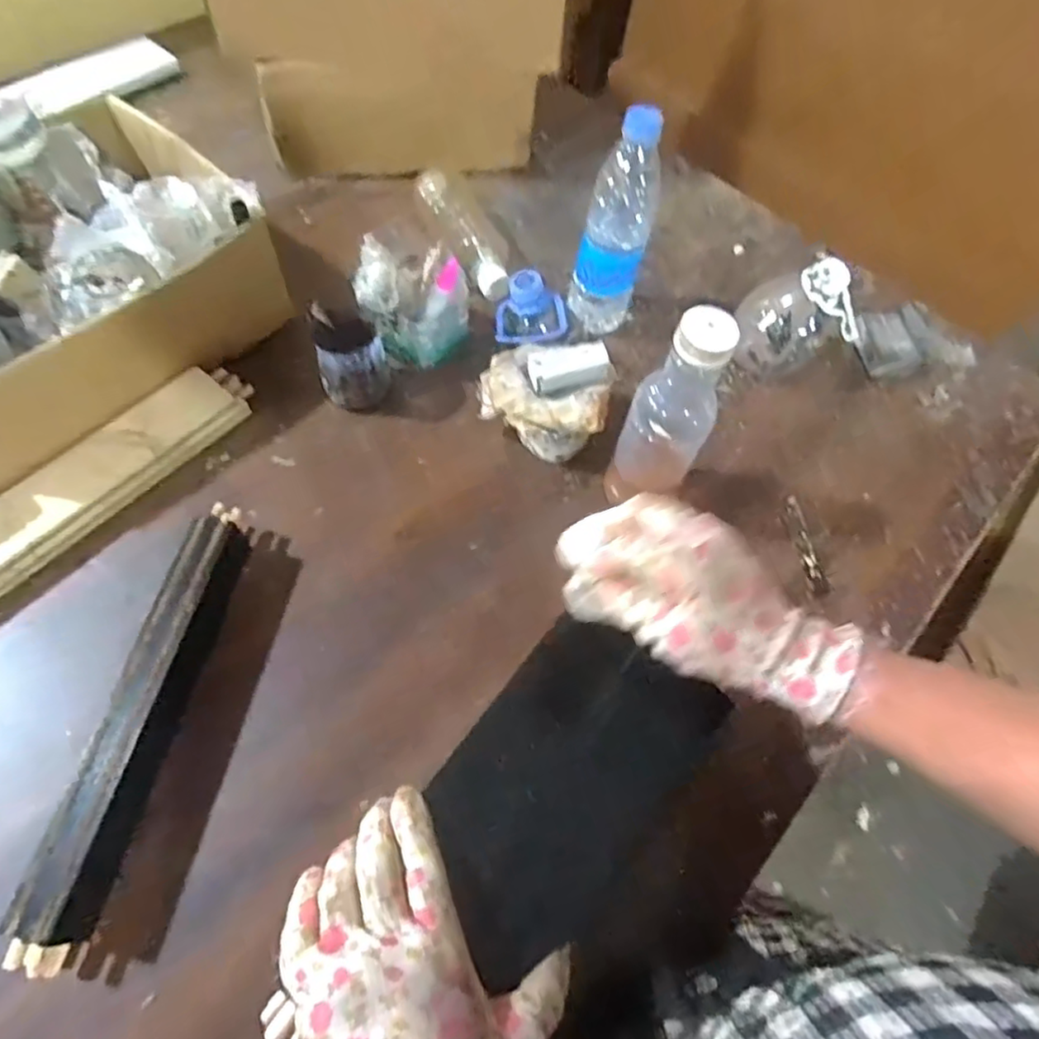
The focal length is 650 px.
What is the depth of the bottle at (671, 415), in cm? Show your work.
Endpoints: (713, 305), (643, 492)
Real span ≈ 16.1 cm
Apparent span = sqrt((713 - 643)^2 + (492 - 305)^2) = 200 px
Distance = focal length * real span / apparent span = 650 * 16.1 / 200 = 52.3 cm
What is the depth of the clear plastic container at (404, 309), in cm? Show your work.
Endpoints: (429, 248), (428, 369)
Real span ≈ 11.5 cm
Apparent span = sqrt((429 - 428)^2 + (369 - 248)^2) = 121 px
Distance = focal length * real span / apparent span = 650 * 11.5 / 121 = 61.8 cm
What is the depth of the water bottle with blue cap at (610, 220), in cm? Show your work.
Endpoints: (648, 104), (591, 337)
Real span ≈ 23.2 cm
Apparent span = sqrt((648 - 591)^2 + (337 - 104)^2) = 240 px
Distance = focal length * real span / apparent span = 650 * 23.2 / 240 = 62.8 cm
